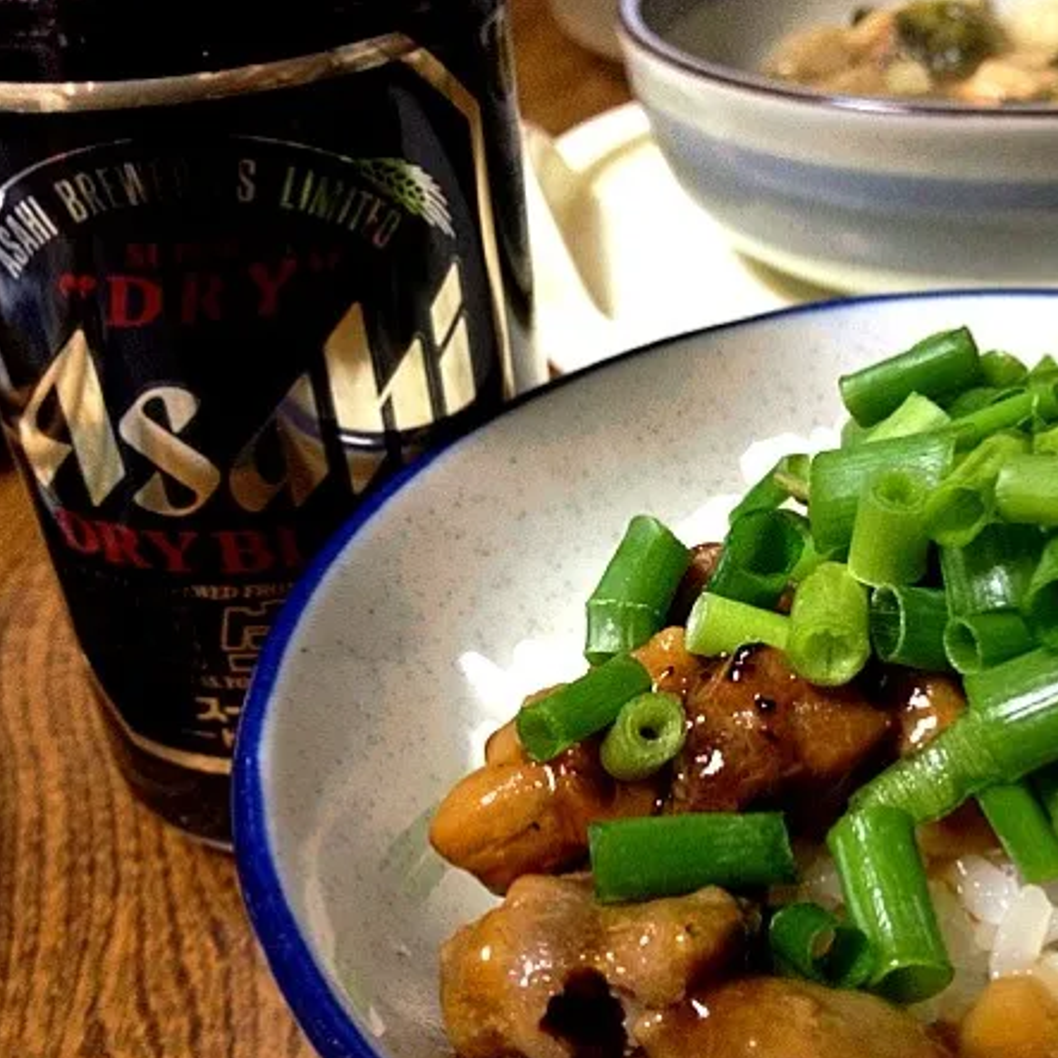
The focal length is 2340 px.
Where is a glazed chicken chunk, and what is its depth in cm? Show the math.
Location: (708, 772)
Edges: (431, 839), (942, 705)
Size in pixels = √((942 - 431)² + (839 - 705)²) = 528 px
Physical size ≈ 4.9 cm
Distance = focal length × physical size / size in pixels = 2340 × 4.9 / 528 = 21.7 cm
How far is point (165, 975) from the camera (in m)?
0.251
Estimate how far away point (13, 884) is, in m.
0.264
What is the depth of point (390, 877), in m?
0.226
